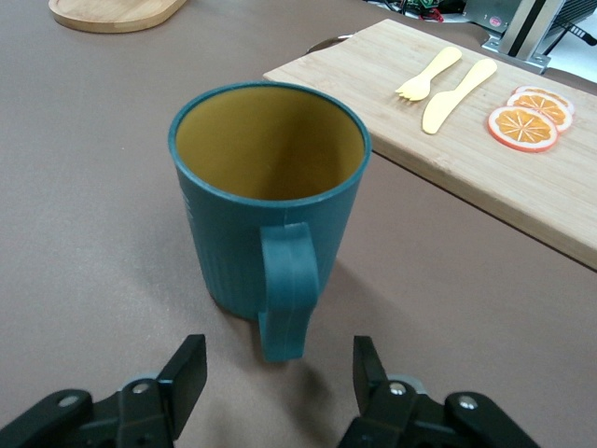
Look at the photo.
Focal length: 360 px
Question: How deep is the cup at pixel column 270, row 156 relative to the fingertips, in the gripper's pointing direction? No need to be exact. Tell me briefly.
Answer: About 5 cm, forward only.

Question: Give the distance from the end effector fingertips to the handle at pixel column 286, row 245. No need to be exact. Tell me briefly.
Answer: 7 cm.

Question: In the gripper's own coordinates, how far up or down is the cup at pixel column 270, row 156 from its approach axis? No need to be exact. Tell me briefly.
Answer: About 10 cm up.

